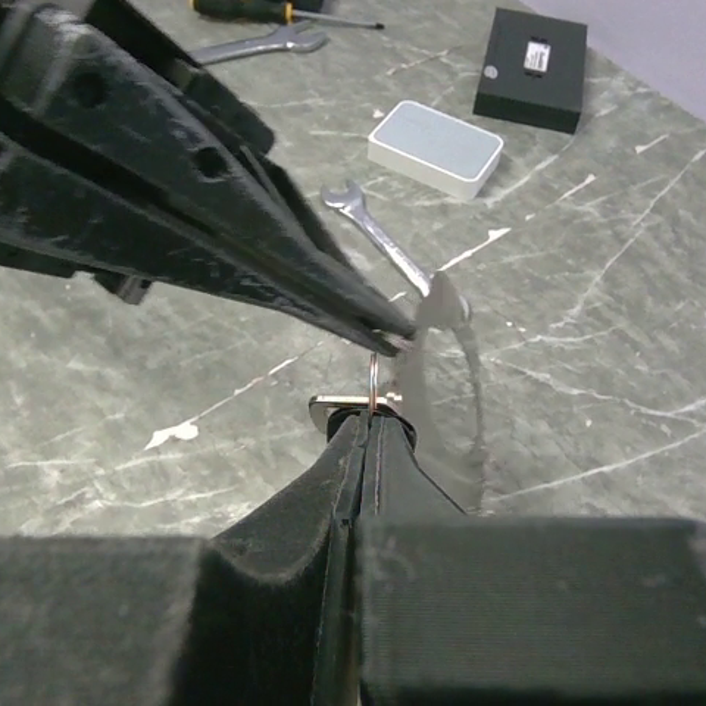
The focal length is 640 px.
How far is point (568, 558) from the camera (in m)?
0.032
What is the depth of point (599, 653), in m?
0.029
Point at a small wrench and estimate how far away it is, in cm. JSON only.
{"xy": [289, 37], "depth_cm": 65.3}
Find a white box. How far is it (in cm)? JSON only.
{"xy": [427, 146], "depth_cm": 55.2}
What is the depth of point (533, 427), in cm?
43.2
